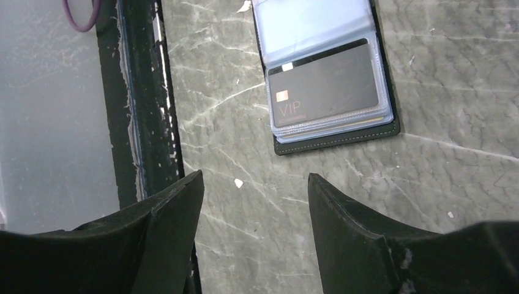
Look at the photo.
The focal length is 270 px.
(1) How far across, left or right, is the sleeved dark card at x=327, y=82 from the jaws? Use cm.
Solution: Right: 5.6 cm.
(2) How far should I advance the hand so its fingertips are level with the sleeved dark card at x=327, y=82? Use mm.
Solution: 93 mm.
